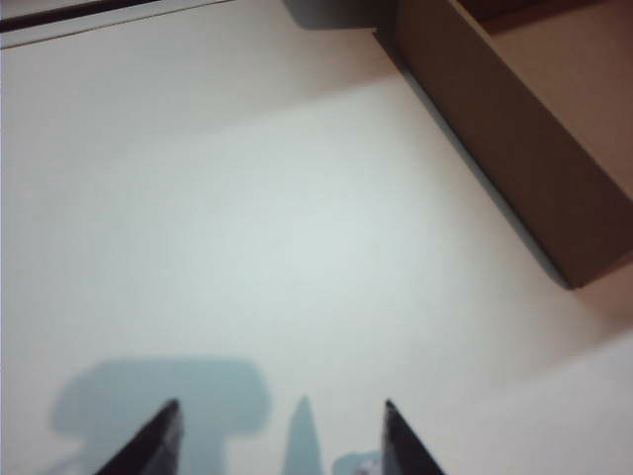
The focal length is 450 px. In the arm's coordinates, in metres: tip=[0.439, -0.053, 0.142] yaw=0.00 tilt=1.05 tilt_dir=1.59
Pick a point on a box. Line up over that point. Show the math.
Box: pixel (552, 136)
Spot straight below the gripper: (306, 464)
Offset right in the image ≈ 0.104 m
Offset up in the image ≈ 0.124 m
Image right, in the arm's axes = (cos(yaw), sin(yaw)) = (cos(0.00), sin(0.00)) = (1.000, 0.000)
Image up, in the arm's axes = (-sin(yaw), cos(yaw)) = (0.000, 1.000)
Move = offset right × image right + offset up × image up = 0.104 × (1.000, 0.000) + 0.124 × (0.000, 1.000) = (0.104, 0.124) m
Target = tip + move = (0.439, -0.053) + (0.104, 0.124) = (0.543, 0.071) m
Distance to move = √(0.104² + 0.124²) = 0.162 m
Lined up before moving (within 0.02 m)? 0.162 ≥ 0.02, so no
